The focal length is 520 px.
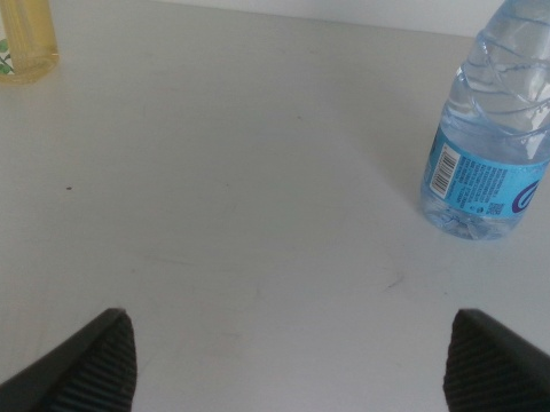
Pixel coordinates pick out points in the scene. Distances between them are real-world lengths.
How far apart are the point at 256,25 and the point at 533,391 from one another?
53.5 centimetres

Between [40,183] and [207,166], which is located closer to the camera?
[40,183]

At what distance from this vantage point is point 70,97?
415 millimetres

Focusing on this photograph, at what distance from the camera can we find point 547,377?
86 millimetres

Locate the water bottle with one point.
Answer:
[499, 127]

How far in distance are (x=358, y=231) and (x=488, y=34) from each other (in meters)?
0.129

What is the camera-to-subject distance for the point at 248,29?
1.821 feet

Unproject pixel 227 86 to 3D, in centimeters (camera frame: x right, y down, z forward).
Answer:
(-4.1, -10.4, 45.1)

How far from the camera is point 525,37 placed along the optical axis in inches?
9.99

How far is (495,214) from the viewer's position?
0.302 m

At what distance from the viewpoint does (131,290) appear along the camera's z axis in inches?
10.59

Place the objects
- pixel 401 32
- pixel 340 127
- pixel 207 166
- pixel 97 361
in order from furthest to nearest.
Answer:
pixel 401 32 → pixel 340 127 → pixel 207 166 → pixel 97 361

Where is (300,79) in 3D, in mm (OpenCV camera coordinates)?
(23, -115, 473)

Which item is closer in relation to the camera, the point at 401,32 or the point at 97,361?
the point at 97,361

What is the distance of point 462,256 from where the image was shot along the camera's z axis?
0.310m

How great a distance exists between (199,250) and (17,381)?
8.41 inches

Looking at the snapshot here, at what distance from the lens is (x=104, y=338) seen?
0.318 ft

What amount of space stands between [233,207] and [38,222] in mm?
114
